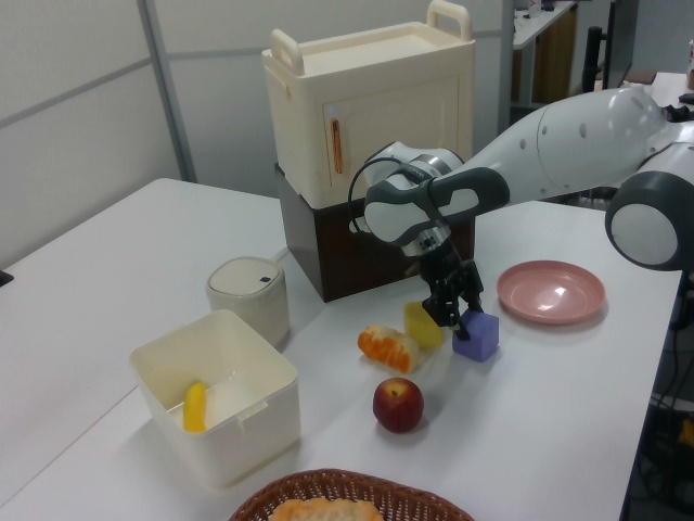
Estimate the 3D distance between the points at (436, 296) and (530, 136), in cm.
39.3
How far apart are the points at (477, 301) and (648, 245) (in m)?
0.52
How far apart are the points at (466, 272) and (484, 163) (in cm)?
37.9
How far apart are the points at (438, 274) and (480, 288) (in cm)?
11.6
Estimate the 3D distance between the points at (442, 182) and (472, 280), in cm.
35.9
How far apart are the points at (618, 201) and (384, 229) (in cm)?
36.0
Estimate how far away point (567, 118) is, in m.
0.73
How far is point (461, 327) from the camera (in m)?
1.12
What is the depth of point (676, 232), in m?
0.63
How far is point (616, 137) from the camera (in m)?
0.69
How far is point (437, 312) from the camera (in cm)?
109.3
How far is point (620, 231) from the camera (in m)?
0.67
